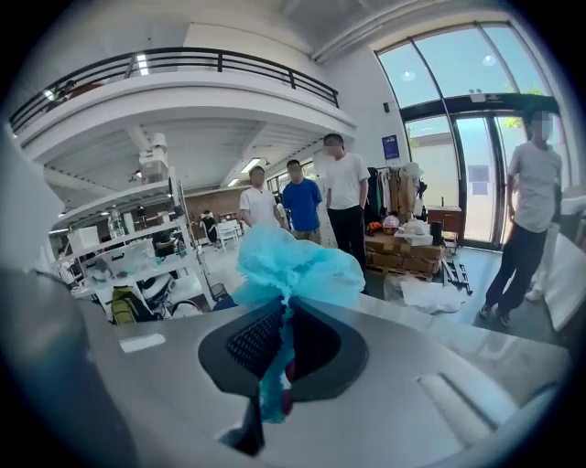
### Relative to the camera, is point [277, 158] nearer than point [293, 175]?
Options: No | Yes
No

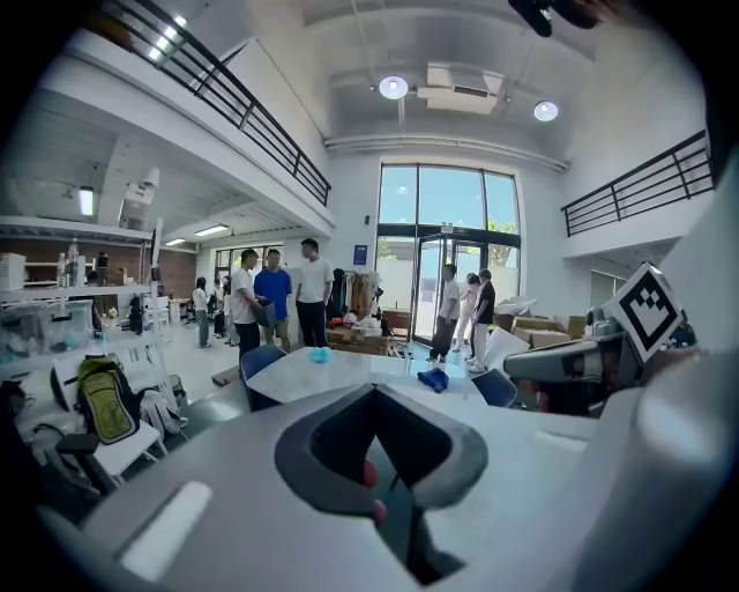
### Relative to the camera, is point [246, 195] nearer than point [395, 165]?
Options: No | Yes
Yes

